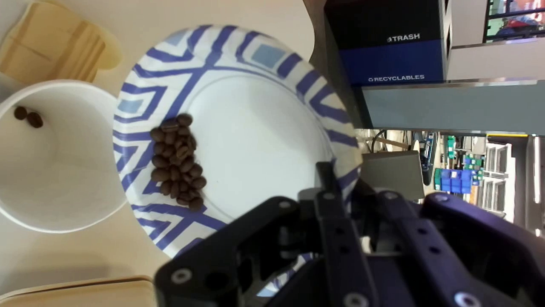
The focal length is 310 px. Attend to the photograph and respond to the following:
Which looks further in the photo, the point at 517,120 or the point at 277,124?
the point at 517,120

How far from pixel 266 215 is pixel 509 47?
11.598 ft

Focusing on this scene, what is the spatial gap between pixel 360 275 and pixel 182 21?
0.378 m

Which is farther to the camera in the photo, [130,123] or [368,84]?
[368,84]

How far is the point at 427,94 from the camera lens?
105.84 inches

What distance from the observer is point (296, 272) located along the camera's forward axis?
9.2 centimetres

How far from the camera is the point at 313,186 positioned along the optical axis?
0.488 feet

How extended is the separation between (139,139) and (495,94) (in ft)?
9.781

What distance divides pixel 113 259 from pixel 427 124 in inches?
123.77

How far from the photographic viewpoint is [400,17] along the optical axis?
7.209 feet

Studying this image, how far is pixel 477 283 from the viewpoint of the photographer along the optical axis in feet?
0.248

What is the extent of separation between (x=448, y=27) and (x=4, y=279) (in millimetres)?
2754

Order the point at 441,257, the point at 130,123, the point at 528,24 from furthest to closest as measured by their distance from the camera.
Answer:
the point at 528,24 → the point at 130,123 → the point at 441,257

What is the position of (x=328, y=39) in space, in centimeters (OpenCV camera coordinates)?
(42.1, -90.1, 243.8)

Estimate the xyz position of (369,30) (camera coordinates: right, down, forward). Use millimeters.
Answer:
(722, -941, 2380)

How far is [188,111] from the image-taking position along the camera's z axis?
20.3cm

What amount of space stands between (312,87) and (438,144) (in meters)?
5.938

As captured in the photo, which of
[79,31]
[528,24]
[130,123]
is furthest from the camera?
[528,24]

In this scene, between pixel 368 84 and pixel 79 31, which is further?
pixel 368 84

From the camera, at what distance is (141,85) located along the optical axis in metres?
0.180

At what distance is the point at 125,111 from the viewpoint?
0.186 meters

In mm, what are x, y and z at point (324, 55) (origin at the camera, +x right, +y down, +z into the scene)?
(379, -757, 2381)

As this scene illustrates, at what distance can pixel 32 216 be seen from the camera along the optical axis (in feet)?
0.606
